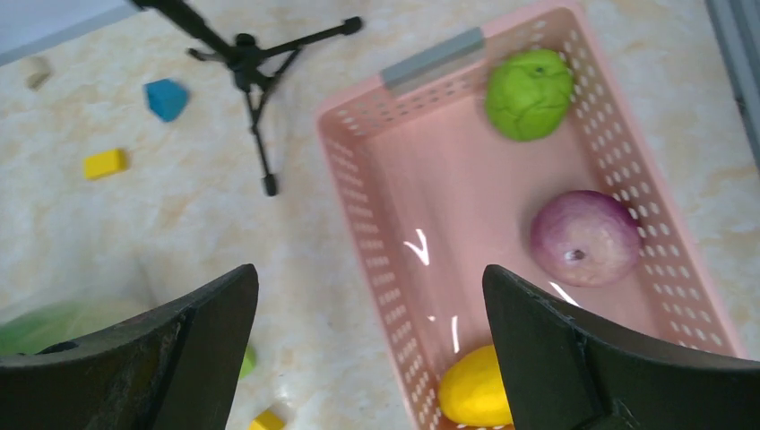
How much left-right adjustment before the fingers are lined up with the yellow lemon near (470, 390)?
Roughly 71 millimeters to the right.
Should the TCP slide left or right to align with the blue block near (167, 96)?
Easy: left.
Quick one: fingertip distance to the yellow brick near (107, 163)?
About 435 millimeters from the yellow brick near (107, 163).
Distance the end effector must still advance to draw level with the blue block near (167, 96)?
288 millimeters more.
